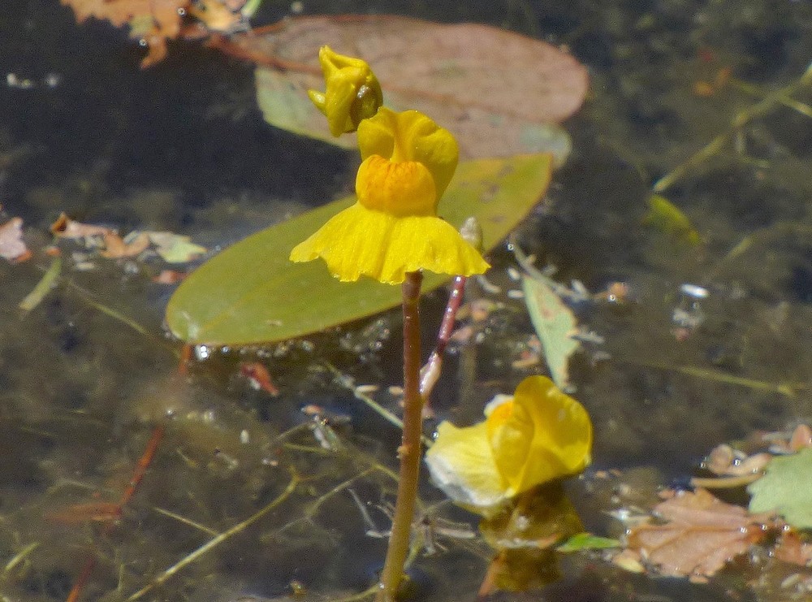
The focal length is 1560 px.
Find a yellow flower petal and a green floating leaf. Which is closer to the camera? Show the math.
Yellow flower petal: at (388, 247), depth ≈ 13.9 cm
Green floating leaf: at (309, 290), depth ≈ 18.9 cm
Comparison: 13.9 < 18.9
Closer to the camera: yellow flower petal
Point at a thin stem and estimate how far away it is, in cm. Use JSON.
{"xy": [441, 344], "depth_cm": 15.5}
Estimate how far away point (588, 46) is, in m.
0.245
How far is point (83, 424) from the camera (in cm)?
17.6
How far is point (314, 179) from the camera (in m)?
0.215
